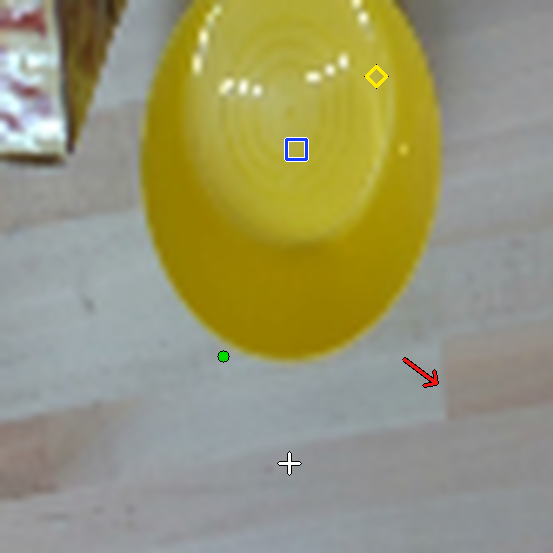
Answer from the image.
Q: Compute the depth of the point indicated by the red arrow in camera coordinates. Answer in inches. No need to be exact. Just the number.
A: 16
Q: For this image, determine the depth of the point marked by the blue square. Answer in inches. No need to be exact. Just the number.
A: 13
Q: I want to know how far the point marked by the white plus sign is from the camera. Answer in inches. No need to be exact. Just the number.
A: 16
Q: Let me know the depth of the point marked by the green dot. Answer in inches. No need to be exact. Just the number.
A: 15
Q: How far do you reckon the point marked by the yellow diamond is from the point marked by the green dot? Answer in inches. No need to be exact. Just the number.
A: 5
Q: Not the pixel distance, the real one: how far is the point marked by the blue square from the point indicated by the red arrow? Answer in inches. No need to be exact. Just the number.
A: 5
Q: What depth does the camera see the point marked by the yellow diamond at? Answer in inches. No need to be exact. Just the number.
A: 13
